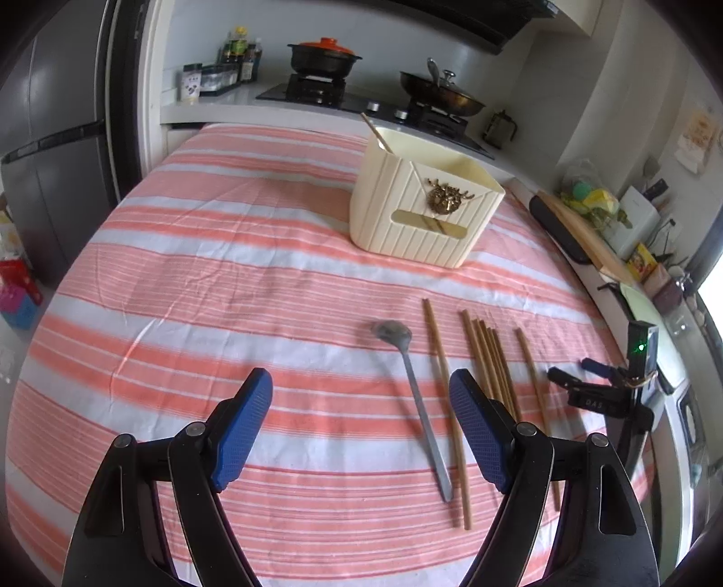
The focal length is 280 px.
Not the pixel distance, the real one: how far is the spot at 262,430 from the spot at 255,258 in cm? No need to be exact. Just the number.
18
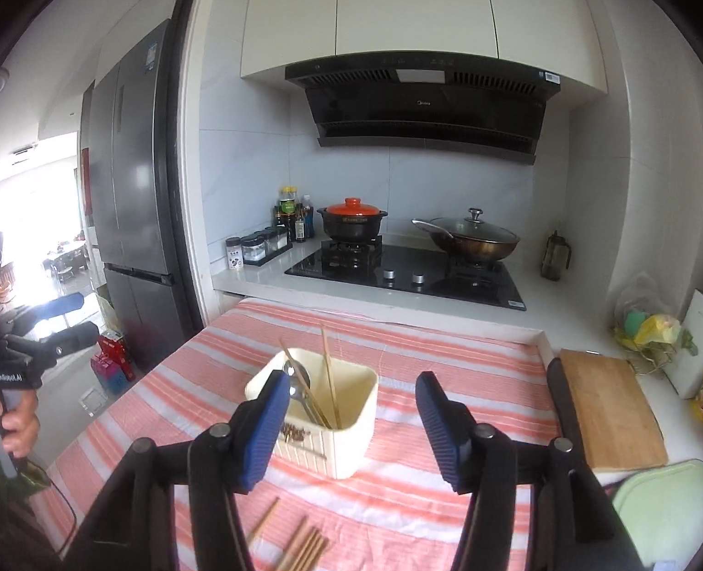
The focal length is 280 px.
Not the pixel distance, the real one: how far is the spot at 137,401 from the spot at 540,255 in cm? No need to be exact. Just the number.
146
